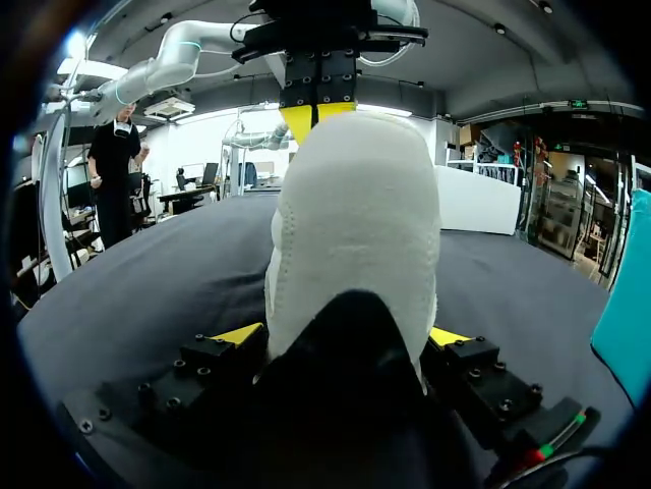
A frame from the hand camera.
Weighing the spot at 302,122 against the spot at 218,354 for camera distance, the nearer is the spot at 218,354.
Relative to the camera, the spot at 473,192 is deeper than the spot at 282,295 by 34 centimeters.
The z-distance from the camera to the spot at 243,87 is 349 centimeters.
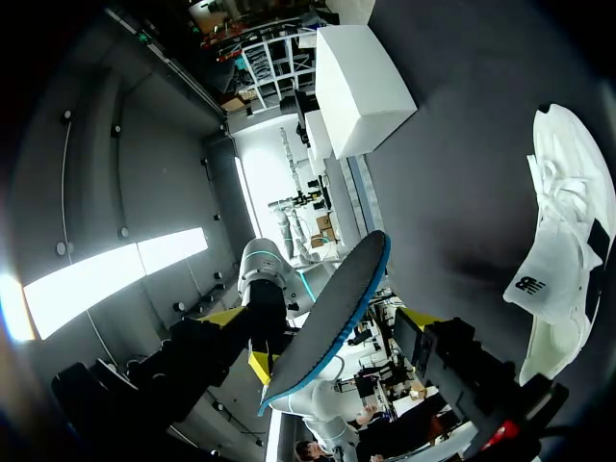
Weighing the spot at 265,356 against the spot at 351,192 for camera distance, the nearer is the spot at 265,356.
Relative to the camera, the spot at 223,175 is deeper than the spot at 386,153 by 384 centimeters.
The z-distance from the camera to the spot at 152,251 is 129 centimeters.
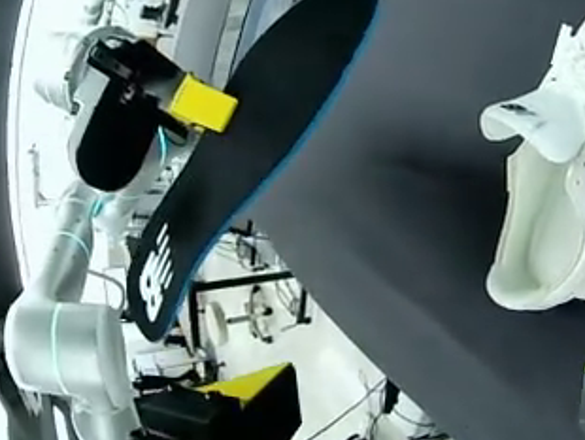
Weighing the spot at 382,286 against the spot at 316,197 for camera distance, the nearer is the spot at 382,286.
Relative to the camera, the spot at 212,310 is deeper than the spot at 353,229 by 223 centimeters.
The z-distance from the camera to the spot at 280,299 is 269 centimeters.
